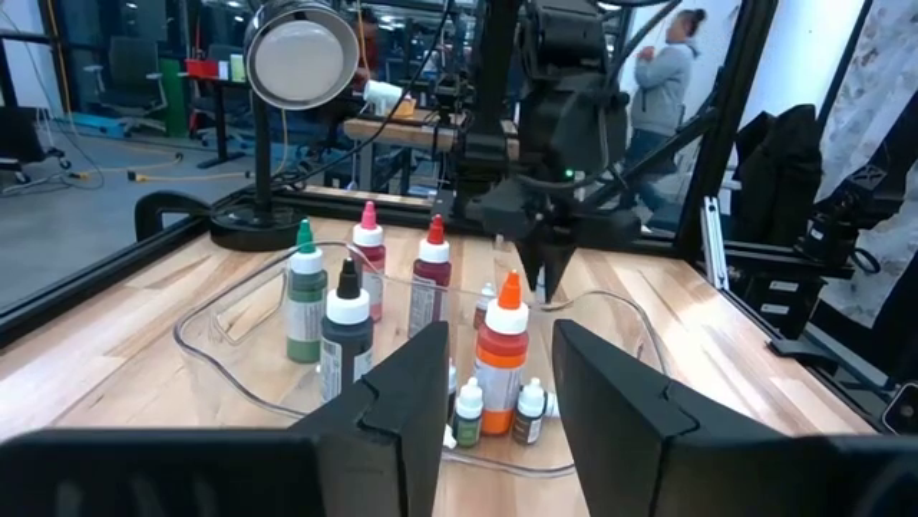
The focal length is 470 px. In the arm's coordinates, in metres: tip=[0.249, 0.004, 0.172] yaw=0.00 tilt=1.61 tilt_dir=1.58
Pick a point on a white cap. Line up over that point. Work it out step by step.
White cap: at (469, 402)
Going straight down, the gripper lands: below the picture
Gap right in the picture: about 0.009 m
Gap up in the picture: about 0.174 m
Picture right, in the arm's axes = (cos(yaw), sin(yaw)) = (cos(0.00), sin(0.00)) = (1.000, 0.000)
Picture up, in the arm's axes = (-sin(yaw), cos(yaw)) = (0.000, 1.000)
Move = gap right * picture right + gap up * picture up = 0.009 * (1.000, 0.000) + 0.174 * (0.000, 1.000) = (0.009, 0.174) m
New position = tip + move = (0.249, 0.004) + (0.009, 0.174) = (0.258, 0.178) m
Length of the move = sqrt(0.009^2 + 0.174^2) = 0.174 m
Lined up before the move (within 0.02 m)? 0.174 >= 0.02, so no
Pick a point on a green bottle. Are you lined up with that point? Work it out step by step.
Green bottle: at (307, 277)
Going straight down, the gripper lands: below the picture
Gap right in the picture: about -0.125 m
Gap up in the picture: about 0.247 m
Picture right, in the arm's axes = (cos(yaw), sin(yaw)) = (cos(0.00), sin(0.00)) = (1.000, 0.000)
Picture up, in the arm's axes = (-sin(yaw), cos(yaw)) = (0.000, 1.000)
Move = gap right * picture right + gap up * picture up = -0.125 * (1.000, 0.000) + 0.247 * (0.000, 1.000) = (-0.125, 0.247) m
New position = tip + move = (0.249, 0.004) + (-0.125, 0.247) = (0.124, 0.251) m
Length of the move = sqrt((-0.125)^2 + 0.247^2) = 0.277 m
Lined up (within 0.02 m)? 0.277 >= 0.02, so no
